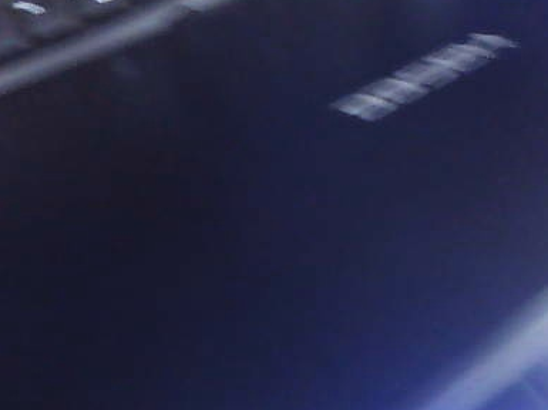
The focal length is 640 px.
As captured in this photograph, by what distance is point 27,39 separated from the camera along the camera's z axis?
28.0 centimetres

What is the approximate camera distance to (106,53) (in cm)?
28.3

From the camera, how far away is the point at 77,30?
28.9 cm

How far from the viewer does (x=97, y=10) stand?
0.29 metres
